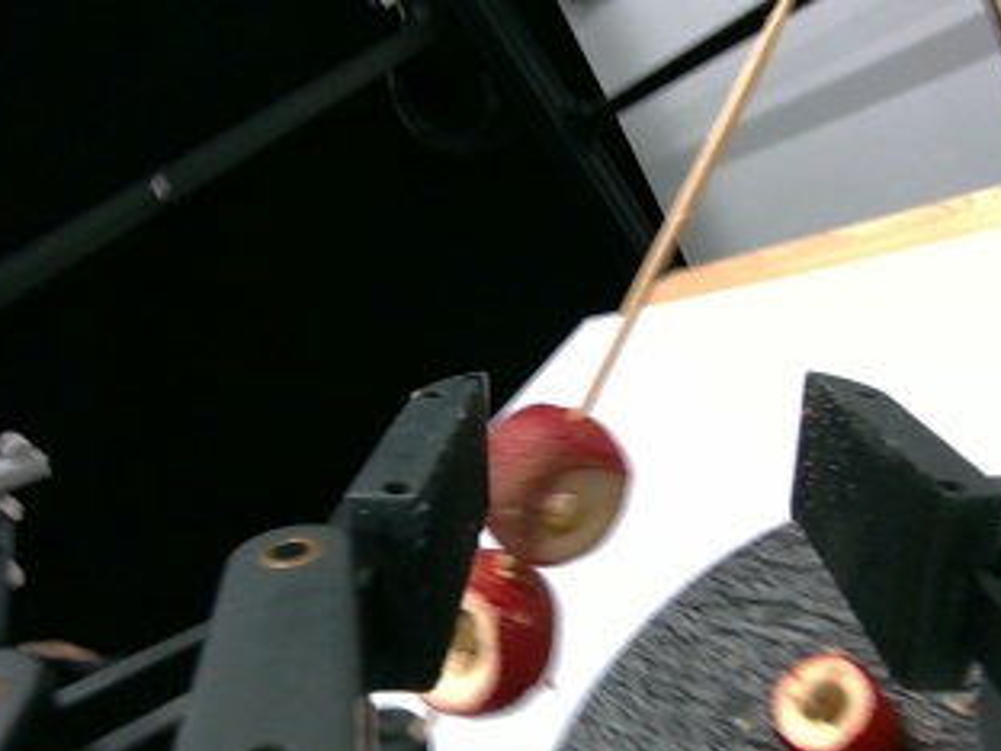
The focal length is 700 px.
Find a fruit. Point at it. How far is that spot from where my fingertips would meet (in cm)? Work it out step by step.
Where the fingertips would meet: pixel (644, 425), depth ≈ 11.2 cm
Fruit: pixel (508, 617), depth ≈ 12.4 cm
Forward = object depth − fingertip depth = 12.4 − 11.2 = 1.2 cm
Right of the fingertips ≈ -2.3 cm
Down from the fingertips ≈ 3.5 cm
Distance = √(forward² + right² + down²) = √(1.2² + (-2.3)² + 3.5²) = 4.4 cm
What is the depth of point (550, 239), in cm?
151.0
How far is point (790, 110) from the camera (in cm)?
146.9
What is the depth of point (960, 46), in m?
1.261
